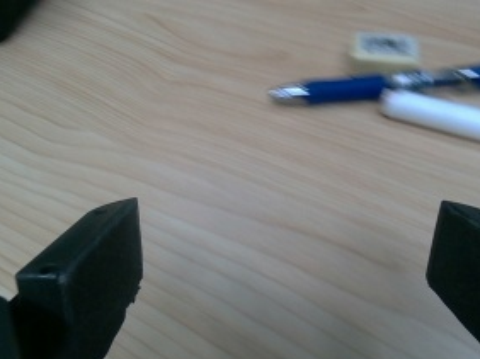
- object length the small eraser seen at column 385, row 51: 0.03 m
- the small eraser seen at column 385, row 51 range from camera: 0.18 m
